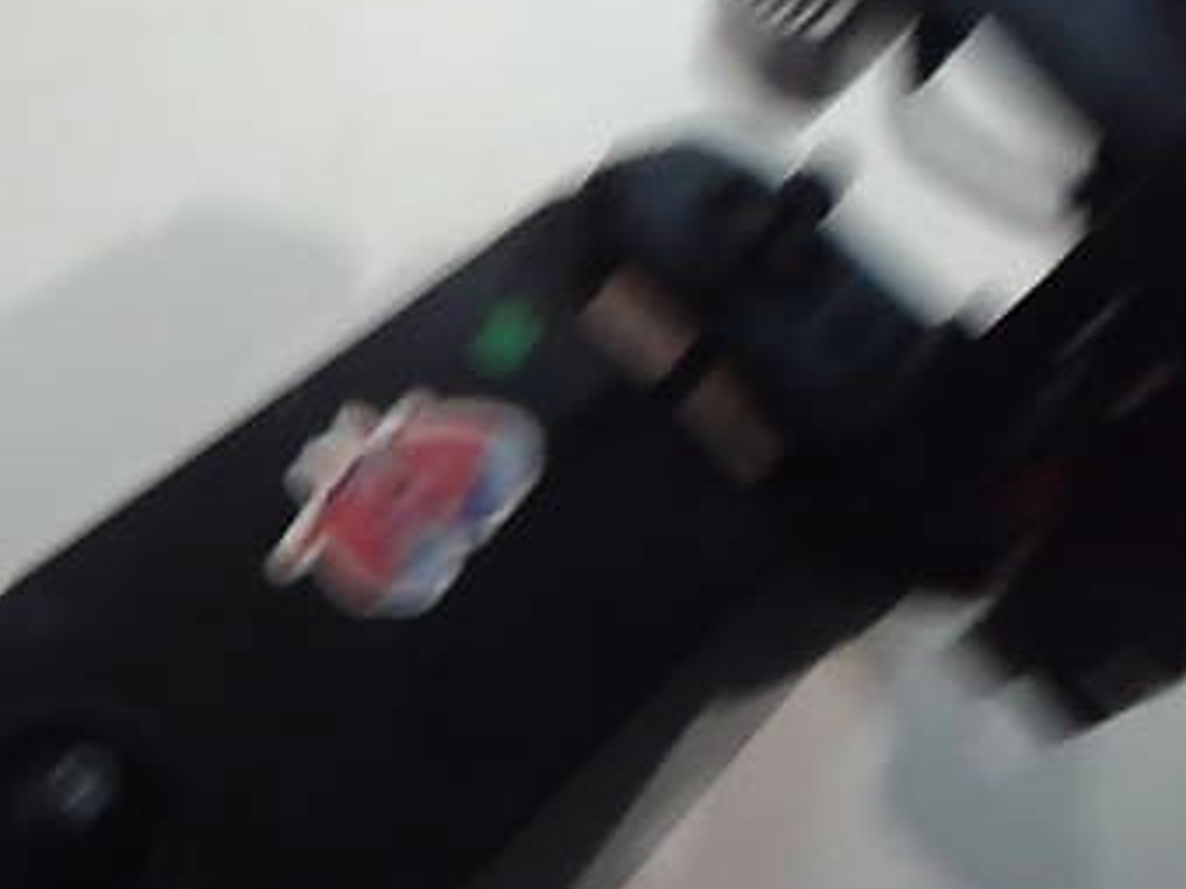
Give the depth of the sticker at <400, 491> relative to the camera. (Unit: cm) 26.7 centimeters.
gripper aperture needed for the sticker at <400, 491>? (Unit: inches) 1.2 inches.
